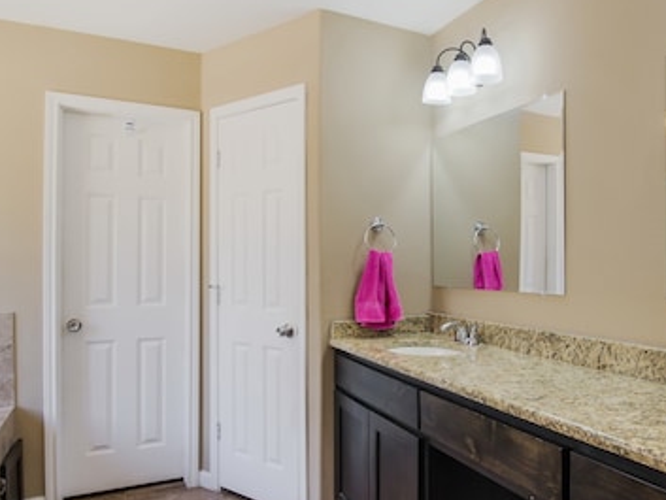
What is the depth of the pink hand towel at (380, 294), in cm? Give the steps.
Endpoints: (378, 249), (377, 330)
Physical span ≈ 38.7 cm
Span in pixels = sqrt((378 - 377)^2 + (330 - 249)^2) = 81 px
Focal length ≈ 520 px
Distance from the camera = focal length * physical span / span in pixels = 520 * 38.7 / 81 = 248.4 cm
